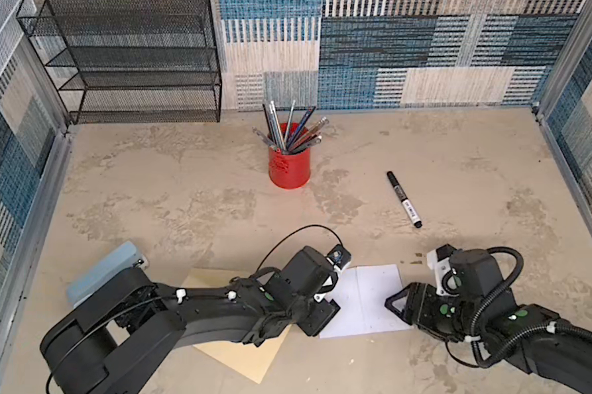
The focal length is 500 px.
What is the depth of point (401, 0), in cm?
104.7
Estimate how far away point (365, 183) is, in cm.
110.0
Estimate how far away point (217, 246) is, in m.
1.009
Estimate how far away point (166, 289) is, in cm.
53.7
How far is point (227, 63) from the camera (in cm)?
115.6
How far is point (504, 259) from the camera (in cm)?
97.9
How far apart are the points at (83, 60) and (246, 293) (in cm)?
73.5
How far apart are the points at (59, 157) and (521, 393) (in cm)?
107.1
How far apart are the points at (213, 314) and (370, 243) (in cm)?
50.6
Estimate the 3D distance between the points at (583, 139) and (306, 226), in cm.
68.6
